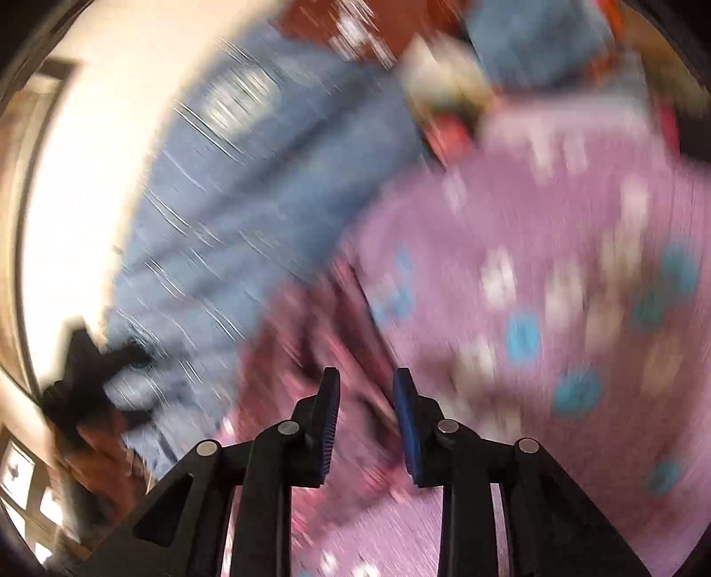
* **depth of point (300, 79):** 30.5 centimeters
* **point (208, 267) depth value:** 38.3 centimeters
* **depth at point (439, 110):** 27.1 centimeters
* **camera proximity point (444, 183) vs point (294, 205):** point (444, 183)
* **lens-to-point (208, 94) distance:** 31.5 centimeters
* **viewer distance to point (207, 290):** 39.6 centimeters
